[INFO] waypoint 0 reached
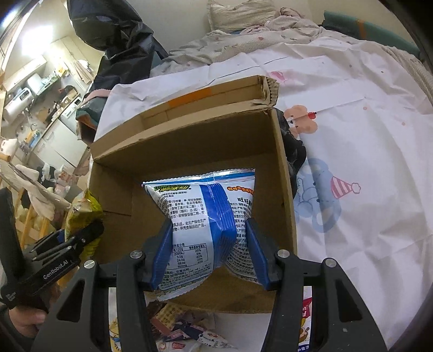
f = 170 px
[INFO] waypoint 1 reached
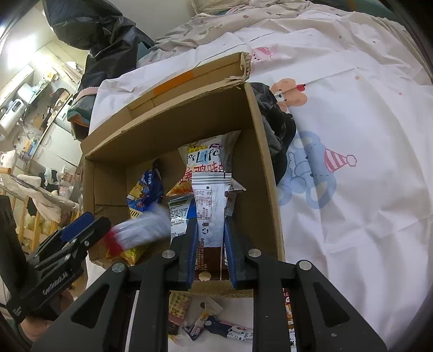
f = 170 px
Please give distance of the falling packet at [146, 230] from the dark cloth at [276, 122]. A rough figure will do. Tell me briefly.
24 cm or so.
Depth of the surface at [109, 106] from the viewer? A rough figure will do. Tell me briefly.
Estimated at 46 cm.
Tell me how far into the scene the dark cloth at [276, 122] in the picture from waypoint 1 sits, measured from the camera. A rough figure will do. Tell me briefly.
It's 23 cm away.
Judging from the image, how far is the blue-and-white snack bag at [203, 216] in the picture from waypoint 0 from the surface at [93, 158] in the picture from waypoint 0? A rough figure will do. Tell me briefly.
It comes to 24 cm.
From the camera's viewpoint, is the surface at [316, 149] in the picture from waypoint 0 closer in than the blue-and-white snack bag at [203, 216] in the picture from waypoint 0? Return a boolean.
False
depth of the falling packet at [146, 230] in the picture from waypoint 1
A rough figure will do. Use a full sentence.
The camera is 20 cm from the falling packet at [146, 230] in the picture from waypoint 1.
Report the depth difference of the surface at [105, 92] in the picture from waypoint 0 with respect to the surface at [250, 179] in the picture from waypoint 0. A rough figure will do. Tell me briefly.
Something like 33 cm.
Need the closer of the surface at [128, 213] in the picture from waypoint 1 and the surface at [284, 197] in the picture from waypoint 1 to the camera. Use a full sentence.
The surface at [284, 197] in the picture from waypoint 1 is nearer the lens.
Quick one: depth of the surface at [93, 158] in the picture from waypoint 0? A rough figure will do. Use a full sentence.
The surface at [93, 158] in the picture from waypoint 0 sits about 24 cm away.
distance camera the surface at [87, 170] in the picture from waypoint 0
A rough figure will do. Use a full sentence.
The camera is 181 cm from the surface at [87, 170] in the picture from waypoint 0.
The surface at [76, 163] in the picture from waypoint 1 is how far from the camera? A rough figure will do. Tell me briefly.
Maybe 200 cm.
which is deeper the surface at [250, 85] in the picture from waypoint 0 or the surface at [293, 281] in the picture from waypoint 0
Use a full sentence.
The surface at [250, 85] in the picture from waypoint 0 lies farther out.
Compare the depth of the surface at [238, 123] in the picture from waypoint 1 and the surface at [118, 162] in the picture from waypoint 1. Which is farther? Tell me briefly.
Probably the surface at [118, 162] in the picture from waypoint 1.
